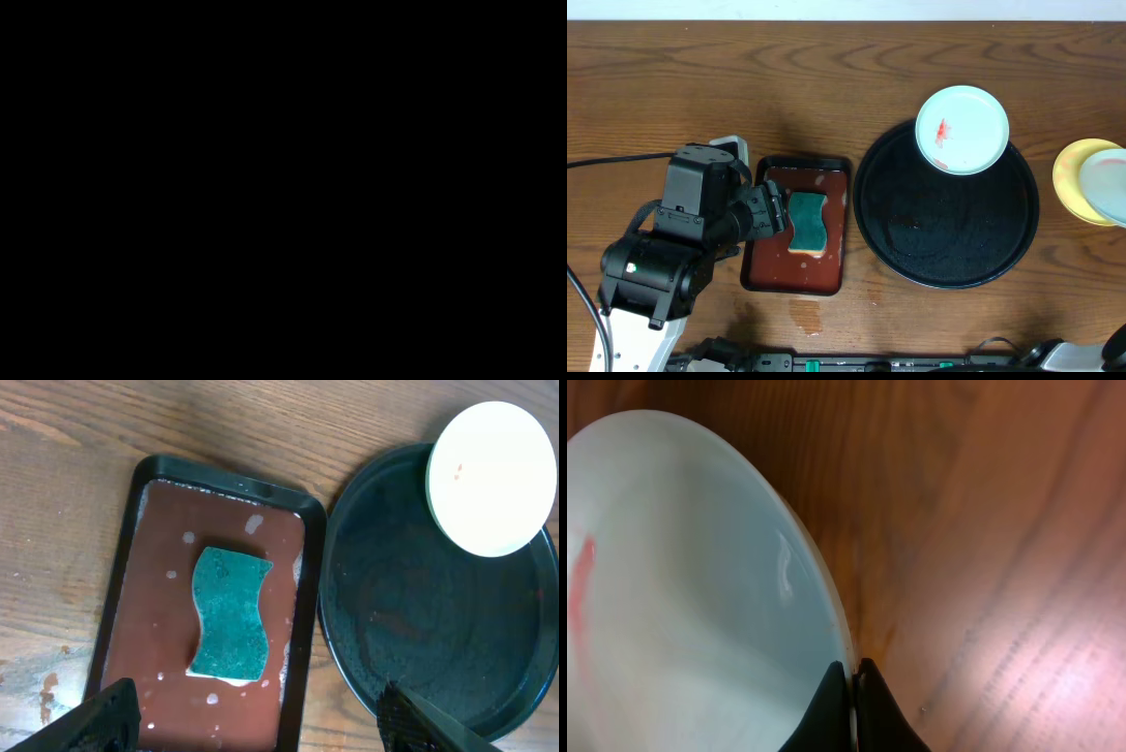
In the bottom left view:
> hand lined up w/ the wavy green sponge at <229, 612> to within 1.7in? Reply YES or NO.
NO.
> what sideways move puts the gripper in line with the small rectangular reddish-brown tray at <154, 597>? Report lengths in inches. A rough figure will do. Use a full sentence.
The left/right gap between the gripper fingers and the small rectangular reddish-brown tray at <154, 597> measures 4in to the left.
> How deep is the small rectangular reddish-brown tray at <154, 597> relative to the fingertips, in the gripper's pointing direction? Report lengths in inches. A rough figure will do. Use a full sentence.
In the gripper's forward direction, the gap from the tips to the small rectangular reddish-brown tray at <154, 597> measures 8in.
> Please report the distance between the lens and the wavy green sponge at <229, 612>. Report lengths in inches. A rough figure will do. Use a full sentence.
Looking through the camera, the wavy green sponge at <229, 612> is about 13in away.
